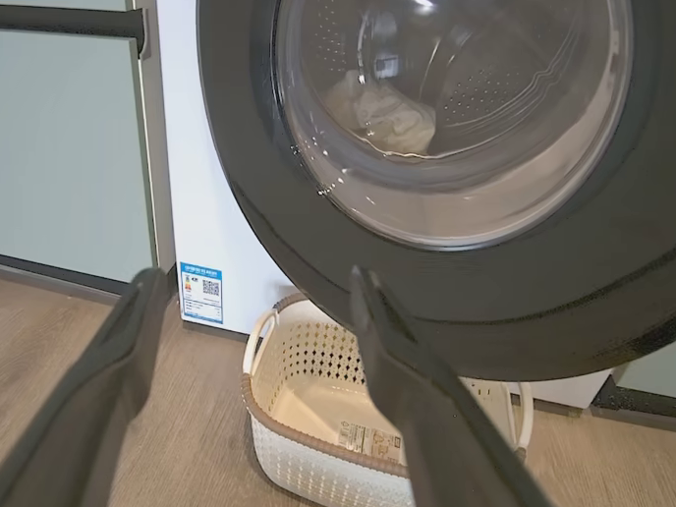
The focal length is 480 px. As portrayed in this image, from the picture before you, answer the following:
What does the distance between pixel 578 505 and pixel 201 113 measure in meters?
0.652

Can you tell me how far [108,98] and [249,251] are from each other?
0.894ft

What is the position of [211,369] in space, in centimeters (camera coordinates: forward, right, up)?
(73.8, -19.5, -18.1)

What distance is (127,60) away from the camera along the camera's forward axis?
0.517 m

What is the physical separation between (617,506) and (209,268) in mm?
593

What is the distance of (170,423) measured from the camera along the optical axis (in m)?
0.658

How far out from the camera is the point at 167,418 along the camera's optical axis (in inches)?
26.17

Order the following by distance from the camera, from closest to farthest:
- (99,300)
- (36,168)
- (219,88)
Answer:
(219,88) → (36,168) → (99,300)

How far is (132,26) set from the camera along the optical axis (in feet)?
1.633

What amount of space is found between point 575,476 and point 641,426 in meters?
0.150

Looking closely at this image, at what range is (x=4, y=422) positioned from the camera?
2.083 ft

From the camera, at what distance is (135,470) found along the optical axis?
0.601 metres

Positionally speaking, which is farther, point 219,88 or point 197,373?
point 197,373

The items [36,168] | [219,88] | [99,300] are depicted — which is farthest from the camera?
[99,300]

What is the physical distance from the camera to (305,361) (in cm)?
71.5

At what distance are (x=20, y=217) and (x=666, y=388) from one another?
948mm

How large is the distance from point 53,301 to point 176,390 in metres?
0.331

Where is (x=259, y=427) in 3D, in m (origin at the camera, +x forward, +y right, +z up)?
(0.506, -0.082, -0.180)

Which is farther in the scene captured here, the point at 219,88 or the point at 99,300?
the point at 99,300

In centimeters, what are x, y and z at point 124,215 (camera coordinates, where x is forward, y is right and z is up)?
(66.3, -31.1, 5.3)

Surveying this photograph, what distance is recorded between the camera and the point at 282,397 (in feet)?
2.286

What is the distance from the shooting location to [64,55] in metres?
0.521

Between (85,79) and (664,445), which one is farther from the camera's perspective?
(664,445)
